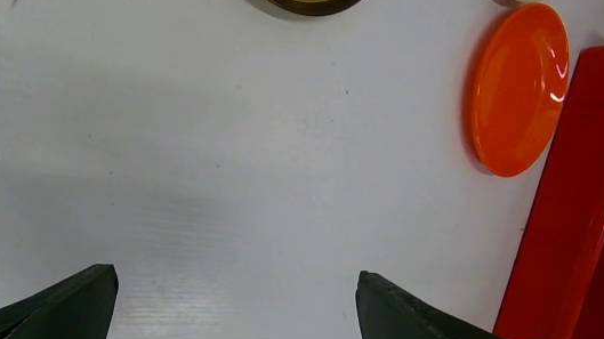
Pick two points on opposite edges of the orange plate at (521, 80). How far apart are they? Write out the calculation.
Physical size ≈ 14.8 cm
Opposite edges: (500, 175), (538, 4)
Size in pixels = √((538 − 500)² + (175 − 4)²) = 175 px
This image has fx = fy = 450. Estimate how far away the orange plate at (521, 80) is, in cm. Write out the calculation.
Depth = focal length × physical size ÷ size in pixels = 450 × 14.8 ÷ 175 = 38.1 cm
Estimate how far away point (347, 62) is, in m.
0.30
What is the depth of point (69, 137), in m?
0.22
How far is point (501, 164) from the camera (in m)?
0.42
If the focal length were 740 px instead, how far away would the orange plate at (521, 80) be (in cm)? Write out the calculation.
Depth = focal length × physical size ÷ size in pixels = 740 × 14.8 ÷ 175 = 62.6 cm
